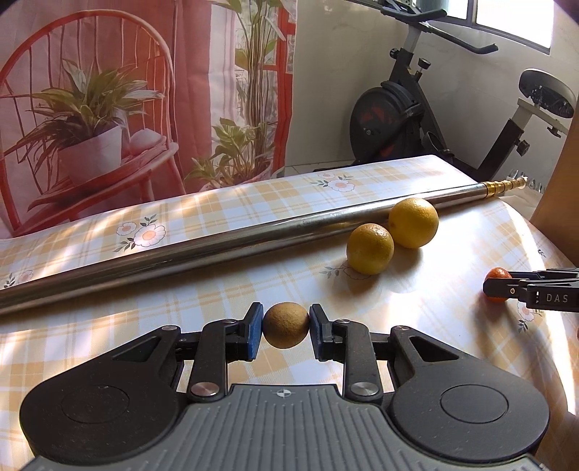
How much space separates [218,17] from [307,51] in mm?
756

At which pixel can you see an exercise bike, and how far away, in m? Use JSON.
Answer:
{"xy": [416, 108], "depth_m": 0.904}

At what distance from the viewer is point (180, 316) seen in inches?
8.12

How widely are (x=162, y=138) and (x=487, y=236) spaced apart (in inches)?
25.79

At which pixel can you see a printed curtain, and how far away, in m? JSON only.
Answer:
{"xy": [145, 90], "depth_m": 0.434}

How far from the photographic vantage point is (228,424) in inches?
1.88

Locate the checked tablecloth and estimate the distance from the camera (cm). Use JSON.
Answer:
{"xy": [217, 290], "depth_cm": 22.9}

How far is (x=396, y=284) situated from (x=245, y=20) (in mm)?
730

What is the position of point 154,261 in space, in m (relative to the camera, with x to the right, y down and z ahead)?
(-0.114, 0.014, 0.219)

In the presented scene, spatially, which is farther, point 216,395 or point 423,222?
point 423,222

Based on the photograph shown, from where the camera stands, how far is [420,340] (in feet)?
0.28

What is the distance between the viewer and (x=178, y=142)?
0.59 meters

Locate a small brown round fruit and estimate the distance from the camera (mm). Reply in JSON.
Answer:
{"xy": [286, 328], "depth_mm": 127}

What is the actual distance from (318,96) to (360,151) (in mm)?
361

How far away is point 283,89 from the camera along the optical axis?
0.81m

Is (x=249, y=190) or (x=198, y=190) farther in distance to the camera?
(x=198, y=190)

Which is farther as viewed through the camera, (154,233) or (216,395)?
(154,233)

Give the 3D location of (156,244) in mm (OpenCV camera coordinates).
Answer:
(-137, -1, 270)

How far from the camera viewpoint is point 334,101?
1.27 meters

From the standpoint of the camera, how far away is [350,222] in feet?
0.92

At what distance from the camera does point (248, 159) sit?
0.82 m

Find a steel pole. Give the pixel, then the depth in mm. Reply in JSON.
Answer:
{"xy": [217, 244], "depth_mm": 237}
